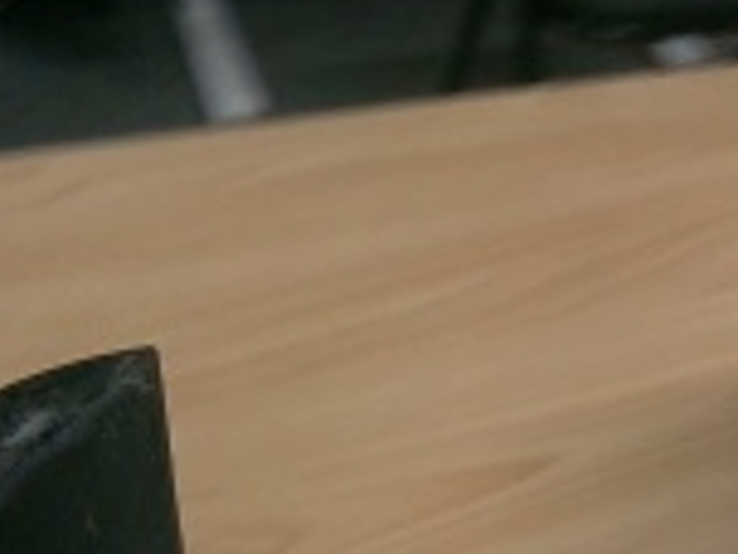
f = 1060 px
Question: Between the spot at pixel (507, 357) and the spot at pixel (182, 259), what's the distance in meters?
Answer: about 0.115 meters

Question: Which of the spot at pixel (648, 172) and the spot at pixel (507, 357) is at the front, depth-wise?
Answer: the spot at pixel (507, 357)

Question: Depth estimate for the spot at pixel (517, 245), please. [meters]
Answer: about 0.376 meters

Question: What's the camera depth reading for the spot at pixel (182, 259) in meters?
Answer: about 0.371 meters

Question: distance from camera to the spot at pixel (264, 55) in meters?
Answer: about 1.800 meters

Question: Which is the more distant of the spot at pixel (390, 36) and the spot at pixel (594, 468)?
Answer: the spot at pixel (390, 36)

